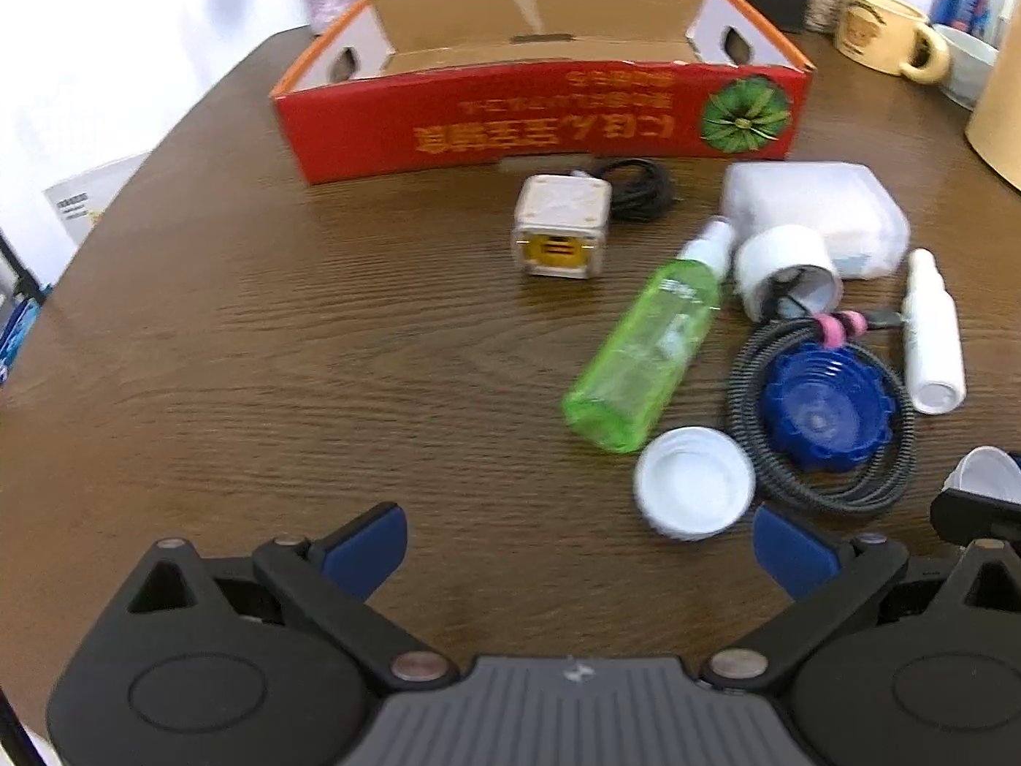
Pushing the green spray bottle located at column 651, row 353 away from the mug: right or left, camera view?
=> Left.
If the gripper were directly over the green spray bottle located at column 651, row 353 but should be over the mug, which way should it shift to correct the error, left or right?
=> Right.
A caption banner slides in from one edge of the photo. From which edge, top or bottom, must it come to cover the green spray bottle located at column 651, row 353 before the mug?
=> Bottom.
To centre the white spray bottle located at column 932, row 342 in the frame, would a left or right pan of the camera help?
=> Right.
